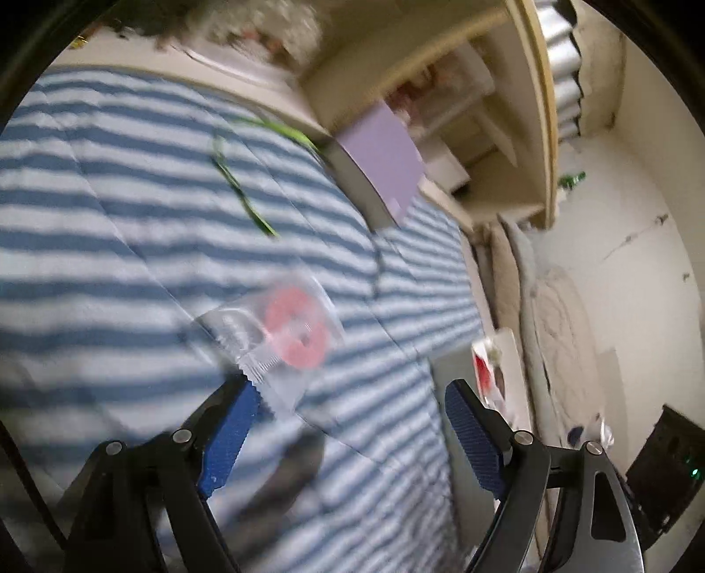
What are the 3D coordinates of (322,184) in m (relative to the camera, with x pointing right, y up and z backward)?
(-0.023, 0.098, -0.207)

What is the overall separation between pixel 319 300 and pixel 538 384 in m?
0.587

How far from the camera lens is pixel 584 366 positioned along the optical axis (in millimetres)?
565

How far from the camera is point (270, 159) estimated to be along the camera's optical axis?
17.1 centimetres

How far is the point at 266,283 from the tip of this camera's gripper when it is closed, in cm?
7.0

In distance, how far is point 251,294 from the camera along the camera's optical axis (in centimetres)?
14.0

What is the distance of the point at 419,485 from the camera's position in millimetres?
195

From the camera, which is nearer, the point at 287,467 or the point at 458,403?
the point at 458,403

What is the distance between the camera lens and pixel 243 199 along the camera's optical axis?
149mm

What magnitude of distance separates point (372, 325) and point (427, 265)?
0.545 ft

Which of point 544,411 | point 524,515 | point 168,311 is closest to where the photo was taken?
point 524,515

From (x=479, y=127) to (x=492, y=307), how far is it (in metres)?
0.386

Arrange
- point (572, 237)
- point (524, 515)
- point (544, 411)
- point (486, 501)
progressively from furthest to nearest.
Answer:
1. point (572, 237)
2. point (544, 411)
3. point (486, 501)
4. point (524, 515)

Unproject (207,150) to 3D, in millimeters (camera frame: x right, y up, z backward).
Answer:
(-87, 96, -133)

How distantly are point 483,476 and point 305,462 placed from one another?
9.5 centimetres

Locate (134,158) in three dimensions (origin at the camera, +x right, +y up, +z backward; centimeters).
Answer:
(-11.4, 7.8, -9.7)

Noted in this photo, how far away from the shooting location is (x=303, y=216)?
0.186 metres

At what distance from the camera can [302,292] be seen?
0.167 meters

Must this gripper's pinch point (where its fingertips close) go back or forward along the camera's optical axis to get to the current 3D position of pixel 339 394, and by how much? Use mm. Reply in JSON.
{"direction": "forward", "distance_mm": 39}

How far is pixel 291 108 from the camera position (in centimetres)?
19.7

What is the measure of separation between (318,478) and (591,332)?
92.0 centimetres

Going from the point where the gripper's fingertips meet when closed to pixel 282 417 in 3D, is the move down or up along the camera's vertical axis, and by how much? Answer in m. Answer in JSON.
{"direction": "down", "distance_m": 0.021}

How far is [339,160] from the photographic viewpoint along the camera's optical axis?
0.687ft

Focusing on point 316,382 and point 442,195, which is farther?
point 442,195

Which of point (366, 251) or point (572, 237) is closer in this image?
point (366, 251)

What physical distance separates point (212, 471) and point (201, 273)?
88mm

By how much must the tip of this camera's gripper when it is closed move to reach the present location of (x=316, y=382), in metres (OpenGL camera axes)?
(-0.020, -0.009, -0.028)
